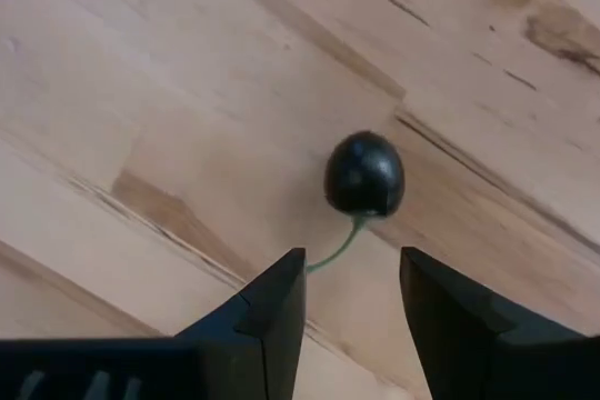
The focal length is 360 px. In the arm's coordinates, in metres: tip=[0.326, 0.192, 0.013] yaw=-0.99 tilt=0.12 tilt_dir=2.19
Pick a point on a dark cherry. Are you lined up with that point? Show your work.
Dark cherry: pixel (366, 173)
Going straight down, the gripper lands at: (359, 233)
Gap right in the picture: about 0.001 m
Gap up in the picture: about 0.026 m
Picture right, in the arm's axes = (cos(yaw), sin(yaw)) = (cos(-0.99), sin(-0.99)) = (0.549, -0.836)
Picture up, in the arm's axes = (-sin(yaw), cos(yaw)) = (0.836, 0.549)
Move = gap right * picture right + gap up * picture up = 0.001 * (0.549, -0.836) + 0.026 * (0.836, 0.549) = (0.022, 0.013) m
Target = tip + move = (0.326, 0.192) + (0.022, 0.013) = (0.348, 0.205) m
Length of the move = sqrt(0.022^2 + 0.013^2) = 0.026 m
Lined up (within 0.02 m)? 0.026 >= 0.02, so no
